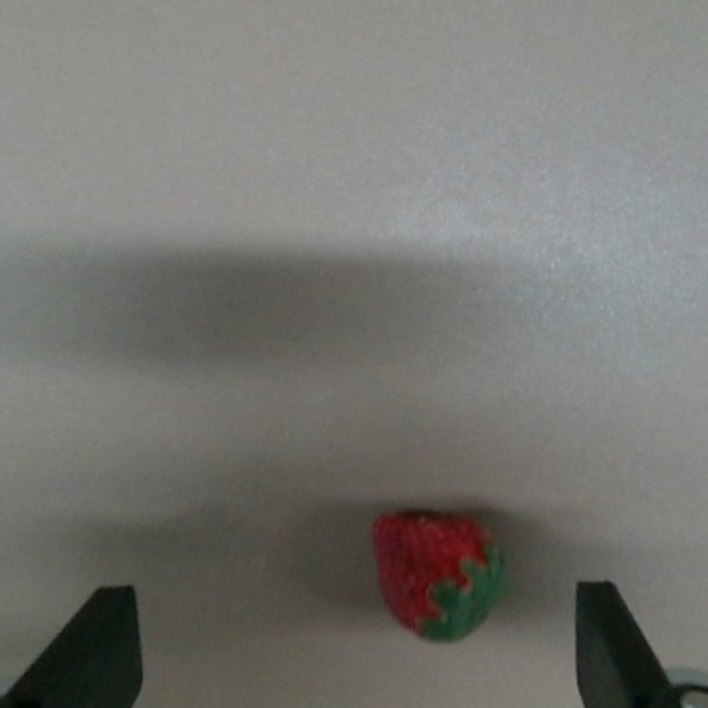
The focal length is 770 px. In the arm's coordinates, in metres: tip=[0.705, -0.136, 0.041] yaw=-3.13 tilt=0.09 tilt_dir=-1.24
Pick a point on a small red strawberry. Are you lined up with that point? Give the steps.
Small red strawberry: pixel (441, 576)
Going straight down, the gripper lands at: (371, 550)
Error right in the image ≈ 0.018 m
Error up in the image ≈ -0.002 m
Image right, in the arm's axes = (cos(yaw), sin(yaw)) = (cos(-3.13), sin(-3.13)) = (-1.000, -0.012)
Image up, in the arm's axes = (-sin(yaw), cos(yaw)) = (0.012, -1.000)
Move = error right · image right + error up · image up = 0.018 · (-1.000, -0.012) + (-0.002) · (0.012, -1.000) = (-0.018, 0.002) m
New position = tip + move = (0.705, -0.136) + (-0.018, 0.002) = (0.687, -0.134) m
Distance to move = √((-0.018)² + 0.002²) = 0.018 m
Lined up (within 0.02 m)? 0.018 < 0.02, so yes
